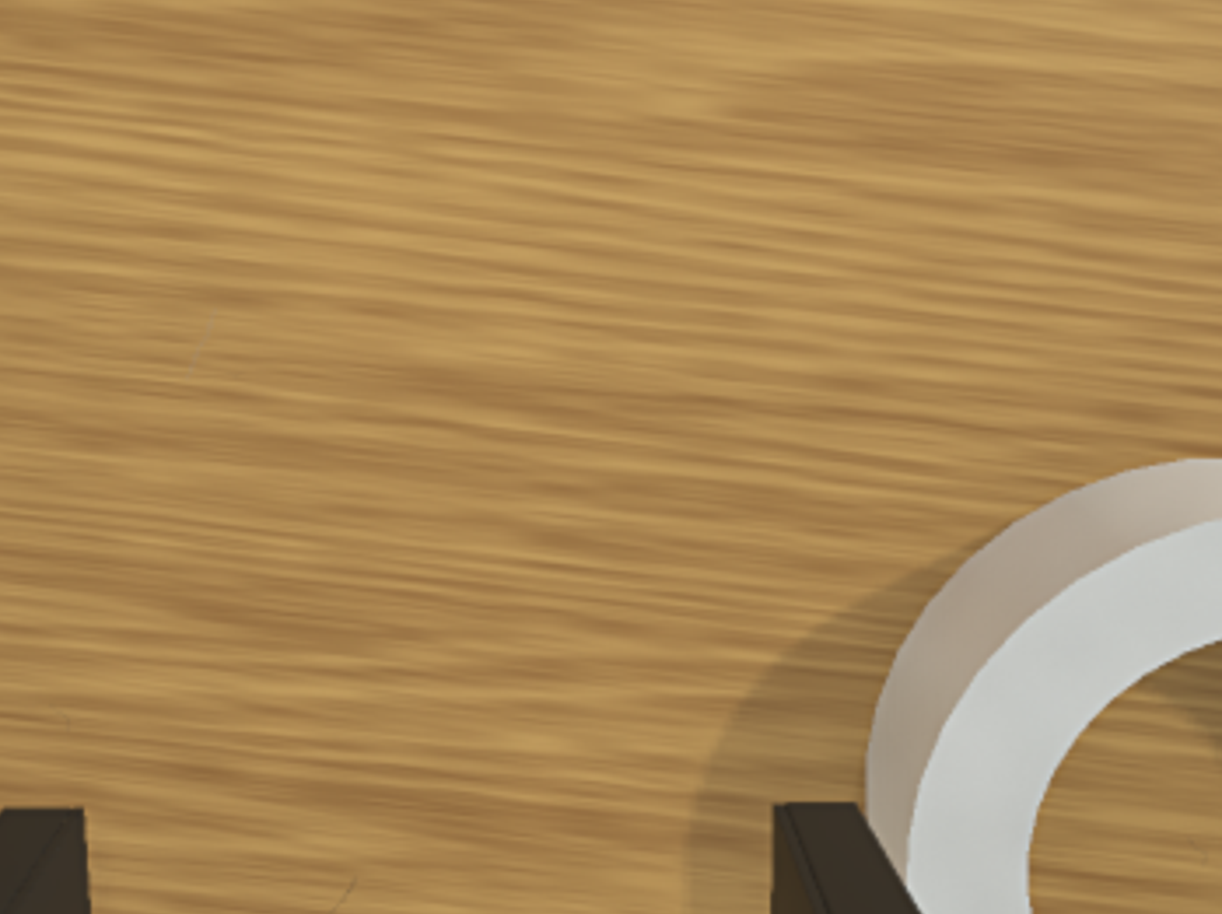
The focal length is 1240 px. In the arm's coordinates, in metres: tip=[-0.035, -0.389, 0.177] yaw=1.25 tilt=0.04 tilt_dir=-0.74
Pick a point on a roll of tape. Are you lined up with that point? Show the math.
Roll of tape: pixel (1010, 702)
Spot straight below the gripper: (471, 579)
Offset right in the image ≈ 0.081 m
Offset up in the image ≈ -0.010 m
Image right, in the arm's axes = (cos(yaw), sin(yaw)) = (cos(1.25), sin(1.25)) = (0.315, 0.949)
Image up, in the arm's axes = (-sin(yaw), cos(yaw)) = (-0.949, 0.315)
Move = offset right × image right + offset up × image up = 0.081 × (0.315, 0.949) + (-0.010) × (-0.949, 0.315) = (0.035, 0.074) m
Goal = tip + move = (-0.035, -0.389) + (0.035, 0.074) = (0.000, -0.315) m
Length of the move = √(0.035² + 0.074²) = 0.082 m
Lined up (within 0.02 m)? 0.082 ≥ 0.02, so no
